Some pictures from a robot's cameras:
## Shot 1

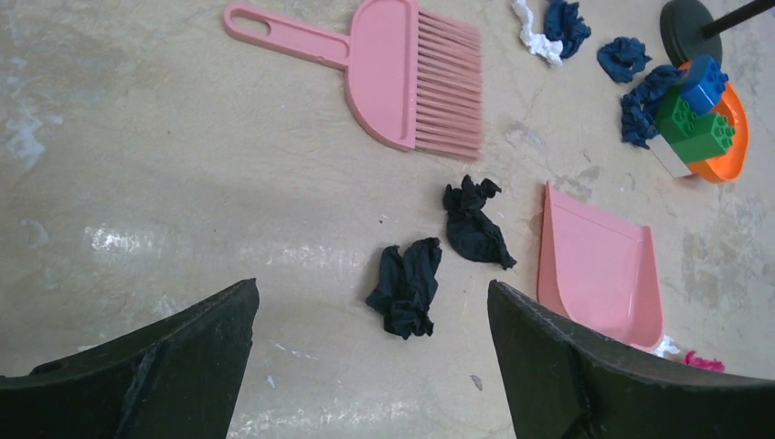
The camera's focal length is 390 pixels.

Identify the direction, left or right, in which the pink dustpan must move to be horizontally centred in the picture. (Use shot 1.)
Left
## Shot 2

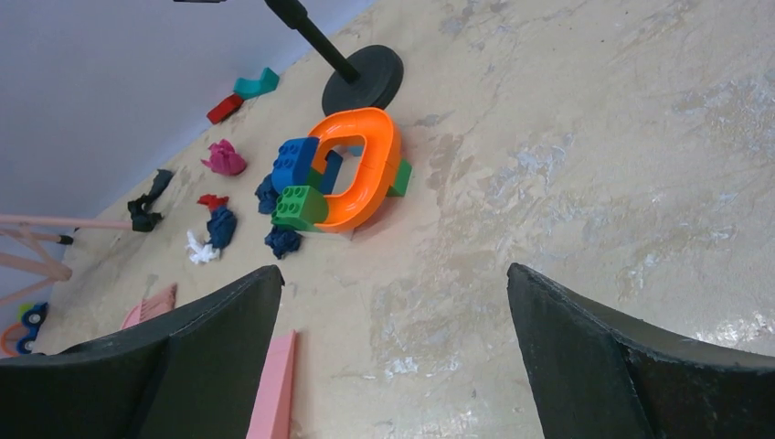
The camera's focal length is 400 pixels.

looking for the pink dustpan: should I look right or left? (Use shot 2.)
Left
